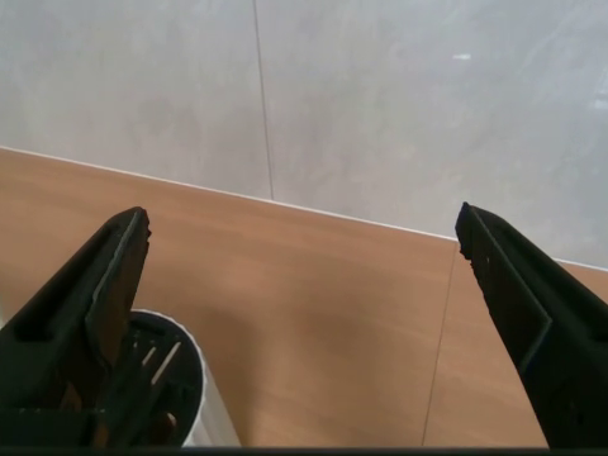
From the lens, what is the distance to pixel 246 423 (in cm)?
44.6

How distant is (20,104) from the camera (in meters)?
0.81

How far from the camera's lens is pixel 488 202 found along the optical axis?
0.56m

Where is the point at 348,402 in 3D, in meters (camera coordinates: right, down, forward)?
(0.048, 0.193, 0.464)

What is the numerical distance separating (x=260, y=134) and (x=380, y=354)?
1.166 ft

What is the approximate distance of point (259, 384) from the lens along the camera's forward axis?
484 mm

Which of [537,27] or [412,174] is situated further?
[412,174]

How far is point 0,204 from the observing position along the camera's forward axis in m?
0.82

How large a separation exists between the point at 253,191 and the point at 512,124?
1.312ft

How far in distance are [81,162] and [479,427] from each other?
2.790 feet

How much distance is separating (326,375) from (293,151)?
0.32 meters

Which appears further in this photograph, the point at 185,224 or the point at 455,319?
the point at 185,224

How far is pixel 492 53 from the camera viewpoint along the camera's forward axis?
0.45 metres

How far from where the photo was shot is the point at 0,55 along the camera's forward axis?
2.414 ft

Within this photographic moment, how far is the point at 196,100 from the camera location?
63.1 cm

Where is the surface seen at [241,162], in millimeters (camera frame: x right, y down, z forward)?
(-105, -108, 678)

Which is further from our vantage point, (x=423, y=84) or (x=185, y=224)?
(x=185, y=224)

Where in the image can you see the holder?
[156, 379]
